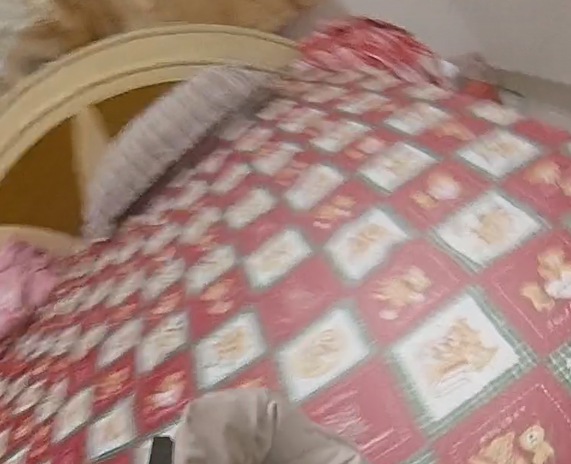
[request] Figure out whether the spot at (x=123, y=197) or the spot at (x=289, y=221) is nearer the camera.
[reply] The spot at (x=289, y=221).
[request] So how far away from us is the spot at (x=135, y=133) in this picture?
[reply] About 113.9 centimeters.
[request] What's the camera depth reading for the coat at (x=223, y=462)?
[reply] About 8.4 centimeters.
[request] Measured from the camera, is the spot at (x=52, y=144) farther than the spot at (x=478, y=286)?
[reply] Yep.
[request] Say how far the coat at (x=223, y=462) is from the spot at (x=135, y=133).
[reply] About 115.8 centimeters.
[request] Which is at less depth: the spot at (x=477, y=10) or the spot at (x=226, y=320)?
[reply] The spot at (x=226, y=320).
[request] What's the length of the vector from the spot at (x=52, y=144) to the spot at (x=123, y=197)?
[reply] About 44.0 centimeters.
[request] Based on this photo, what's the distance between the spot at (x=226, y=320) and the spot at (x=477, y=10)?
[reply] About 153.2 centimeters.
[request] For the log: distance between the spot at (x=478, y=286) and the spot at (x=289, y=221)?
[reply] About 31.1 centimeters.
